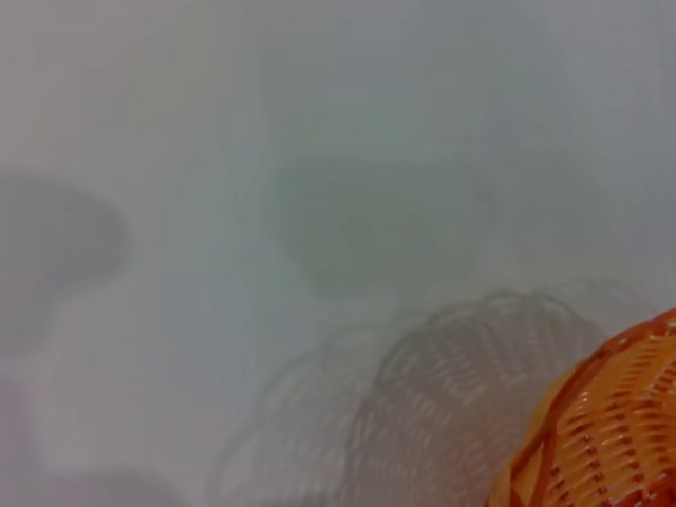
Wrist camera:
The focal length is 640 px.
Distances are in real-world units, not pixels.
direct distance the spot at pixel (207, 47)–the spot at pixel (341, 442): 14.7 cm
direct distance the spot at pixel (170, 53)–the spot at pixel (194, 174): 4.5 cm
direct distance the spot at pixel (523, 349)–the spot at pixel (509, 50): 15.5 cm
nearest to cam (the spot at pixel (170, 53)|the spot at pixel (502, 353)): the spot at pixel (170, 53)
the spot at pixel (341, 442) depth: 21.7 cm
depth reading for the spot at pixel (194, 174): 21.5 cm
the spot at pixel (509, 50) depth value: 33.0 cm
